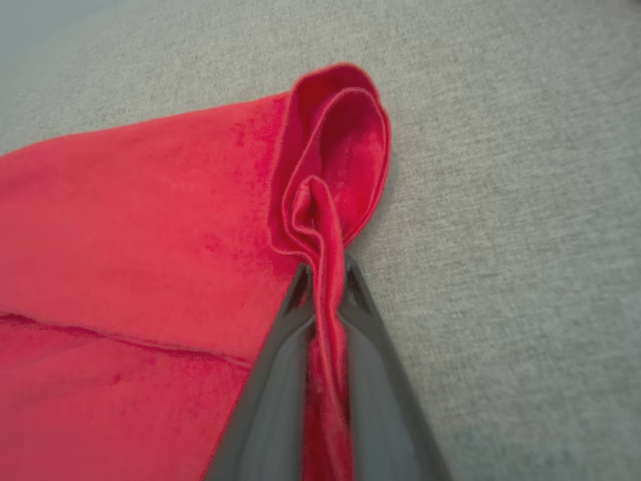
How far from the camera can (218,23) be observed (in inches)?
7.28

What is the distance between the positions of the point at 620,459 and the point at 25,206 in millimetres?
215

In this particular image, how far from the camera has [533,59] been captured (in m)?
0.116

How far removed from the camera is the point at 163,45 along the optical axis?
0.623 feet

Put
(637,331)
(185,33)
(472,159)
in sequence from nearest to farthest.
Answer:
(637,331), (472,159), (185,33)

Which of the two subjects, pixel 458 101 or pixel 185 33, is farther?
pixel 185 33

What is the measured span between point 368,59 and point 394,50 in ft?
0.036

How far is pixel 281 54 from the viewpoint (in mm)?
152

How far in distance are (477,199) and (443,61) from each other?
0.062 metres

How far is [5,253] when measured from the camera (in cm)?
12.9

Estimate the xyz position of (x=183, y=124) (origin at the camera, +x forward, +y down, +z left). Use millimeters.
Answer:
(134, -48, 57)

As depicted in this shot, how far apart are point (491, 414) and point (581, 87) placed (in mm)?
106

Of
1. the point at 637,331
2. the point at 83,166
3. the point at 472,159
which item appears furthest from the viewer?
the point at 83,166

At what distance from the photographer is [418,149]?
111 millimetres

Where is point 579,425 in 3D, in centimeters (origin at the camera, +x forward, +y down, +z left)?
(7.3, 4.2, -5.8)

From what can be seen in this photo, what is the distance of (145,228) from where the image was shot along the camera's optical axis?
0.395 feet

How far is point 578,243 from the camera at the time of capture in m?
0.088

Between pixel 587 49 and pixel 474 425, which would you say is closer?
pixel 474 425

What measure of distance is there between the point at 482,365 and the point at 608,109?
90 mm

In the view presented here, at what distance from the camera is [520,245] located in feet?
0.299

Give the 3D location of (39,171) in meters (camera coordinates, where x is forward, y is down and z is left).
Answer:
(0.143, -0.031, 0.128)

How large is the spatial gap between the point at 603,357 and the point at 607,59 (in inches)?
3.97

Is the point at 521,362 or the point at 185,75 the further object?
the point at 185,75
